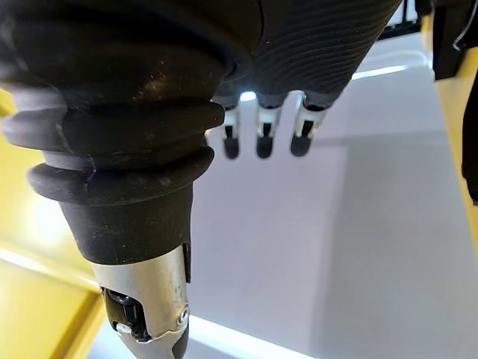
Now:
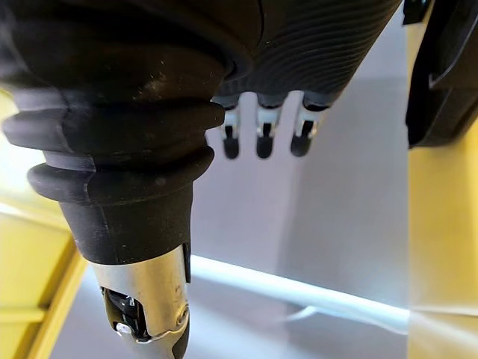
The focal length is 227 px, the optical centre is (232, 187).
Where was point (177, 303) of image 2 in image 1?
on the gripper
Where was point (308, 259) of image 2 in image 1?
[352, 334]
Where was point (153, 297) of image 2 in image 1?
on the gripper
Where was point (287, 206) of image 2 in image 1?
[322, 265]
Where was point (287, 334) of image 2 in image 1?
out of view
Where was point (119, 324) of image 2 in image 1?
on the gripper
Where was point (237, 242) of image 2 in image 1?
[264, 306]
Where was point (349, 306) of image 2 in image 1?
out of view
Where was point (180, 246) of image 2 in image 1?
on the gripper
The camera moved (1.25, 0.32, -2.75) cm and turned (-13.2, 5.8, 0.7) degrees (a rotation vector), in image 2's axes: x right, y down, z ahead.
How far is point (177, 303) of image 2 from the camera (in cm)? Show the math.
Same point in image 1: it moves with the camera, so can't triangulate
Estimated depth ≈ 8.9 cm
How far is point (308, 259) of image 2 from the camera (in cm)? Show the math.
Same point in image 1: (352, 334)
Lens distortion: small
Without the rotation = (352, 334) rotated by (13.2, -5.8, -0.7) degrees = (314, 263)
Disparity in x = 314 - 308 = 6 px, too small to triangulate
Estimated depth ≈ 70.3 cm
